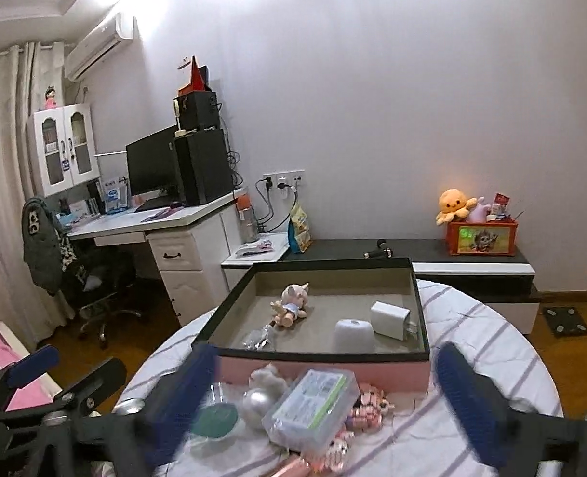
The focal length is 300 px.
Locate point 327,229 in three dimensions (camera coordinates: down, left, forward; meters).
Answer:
(-0.051, -0.187, 1.640)

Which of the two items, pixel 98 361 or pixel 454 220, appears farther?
pixel 98 361

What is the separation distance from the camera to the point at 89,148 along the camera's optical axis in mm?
2050

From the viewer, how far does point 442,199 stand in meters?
1.237

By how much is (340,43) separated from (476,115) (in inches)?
30.22

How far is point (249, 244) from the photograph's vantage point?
5.277 feet

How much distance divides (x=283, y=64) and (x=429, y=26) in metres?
0.782

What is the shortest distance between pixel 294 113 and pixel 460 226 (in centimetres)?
99.9

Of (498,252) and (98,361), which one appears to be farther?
(98,361)

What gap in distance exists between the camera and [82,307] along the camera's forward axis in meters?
1.607

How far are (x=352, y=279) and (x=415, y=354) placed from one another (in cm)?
24.3

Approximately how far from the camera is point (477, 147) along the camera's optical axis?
1.210m

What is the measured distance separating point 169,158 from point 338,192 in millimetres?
1013

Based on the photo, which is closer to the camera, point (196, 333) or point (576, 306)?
point (196, 333)

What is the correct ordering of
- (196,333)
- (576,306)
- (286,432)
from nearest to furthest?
1. (286,432)
2. (196,333)
3. (576,306)

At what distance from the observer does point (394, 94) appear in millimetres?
1272

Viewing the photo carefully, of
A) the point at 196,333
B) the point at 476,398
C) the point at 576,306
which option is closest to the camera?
the point at 476,398

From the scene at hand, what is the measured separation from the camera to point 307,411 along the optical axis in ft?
0.745

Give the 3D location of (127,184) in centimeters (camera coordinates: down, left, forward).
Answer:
(-43.9, 130.3, 204.7)

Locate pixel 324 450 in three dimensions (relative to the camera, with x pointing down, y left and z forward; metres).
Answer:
(0.182, -0.022, 0.208)

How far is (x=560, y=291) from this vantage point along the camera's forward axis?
121.6 cm

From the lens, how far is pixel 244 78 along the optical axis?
1496 mm

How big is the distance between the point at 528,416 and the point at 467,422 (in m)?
0.021
